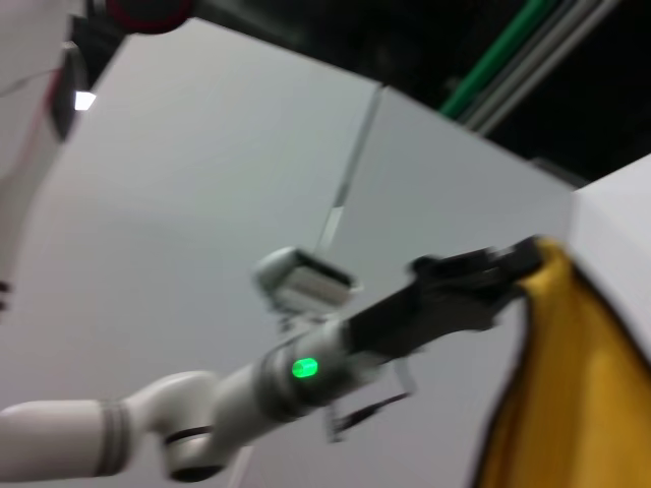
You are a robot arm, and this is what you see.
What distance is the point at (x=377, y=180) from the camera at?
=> Roughly 919 mm.
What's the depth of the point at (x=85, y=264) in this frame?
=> Roughly 742 mm.
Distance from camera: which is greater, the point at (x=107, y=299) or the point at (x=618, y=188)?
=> The point at (x=618, y=188).
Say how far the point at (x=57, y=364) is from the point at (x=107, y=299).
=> Roughly 90 mm.
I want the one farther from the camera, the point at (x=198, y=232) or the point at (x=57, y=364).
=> The point at (x=198, y=232).
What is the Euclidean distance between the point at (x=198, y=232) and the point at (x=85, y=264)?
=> Roughly 141 mm.
